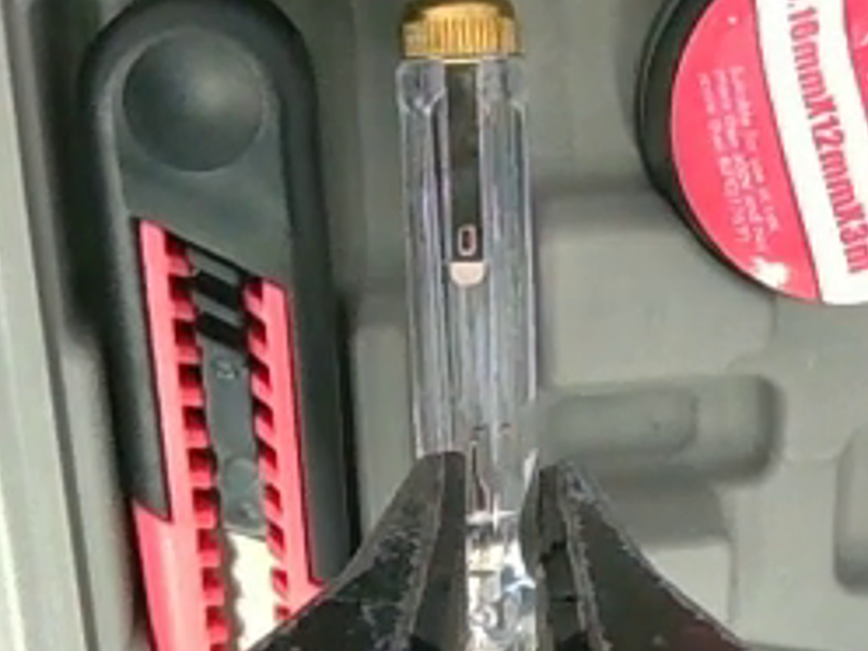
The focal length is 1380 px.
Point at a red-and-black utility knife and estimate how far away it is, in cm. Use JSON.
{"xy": [218, 292], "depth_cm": 14.6}
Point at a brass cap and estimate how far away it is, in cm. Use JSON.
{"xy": [460, 29], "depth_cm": 14.3}
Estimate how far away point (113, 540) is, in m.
0.152
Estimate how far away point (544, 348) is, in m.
0.159
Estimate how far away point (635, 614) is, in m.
0.100
